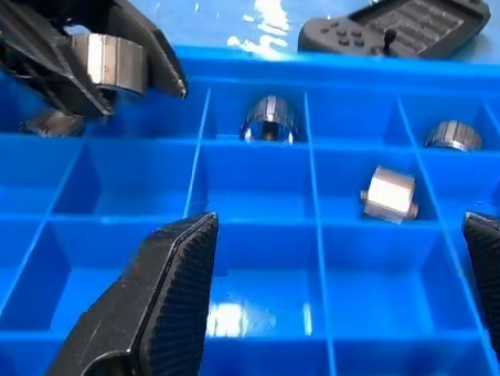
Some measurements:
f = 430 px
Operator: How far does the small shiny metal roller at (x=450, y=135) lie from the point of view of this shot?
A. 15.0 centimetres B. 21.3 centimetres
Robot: B
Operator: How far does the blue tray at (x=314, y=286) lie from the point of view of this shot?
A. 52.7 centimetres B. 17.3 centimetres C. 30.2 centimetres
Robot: B
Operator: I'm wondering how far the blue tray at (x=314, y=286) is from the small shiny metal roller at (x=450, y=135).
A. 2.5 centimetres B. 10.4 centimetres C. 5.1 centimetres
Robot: B
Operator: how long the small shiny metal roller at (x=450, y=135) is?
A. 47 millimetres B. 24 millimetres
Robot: B
